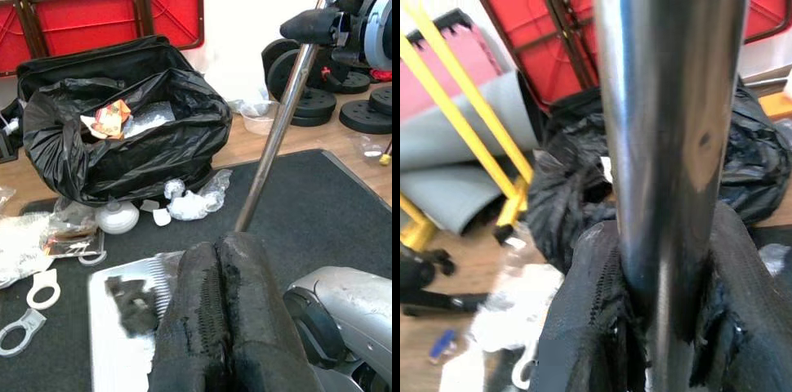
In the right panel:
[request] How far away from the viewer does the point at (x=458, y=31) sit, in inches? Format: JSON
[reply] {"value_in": 45.2}
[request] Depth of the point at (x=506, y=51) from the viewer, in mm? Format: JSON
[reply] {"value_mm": 1204}
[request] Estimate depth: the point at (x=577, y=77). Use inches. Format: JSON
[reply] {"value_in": 42.9}
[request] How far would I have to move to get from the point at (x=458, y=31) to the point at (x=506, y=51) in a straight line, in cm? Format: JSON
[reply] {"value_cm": 16.2}
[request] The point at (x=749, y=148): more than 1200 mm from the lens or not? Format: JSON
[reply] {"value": false}
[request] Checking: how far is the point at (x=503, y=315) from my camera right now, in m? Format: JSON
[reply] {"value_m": 0.761}
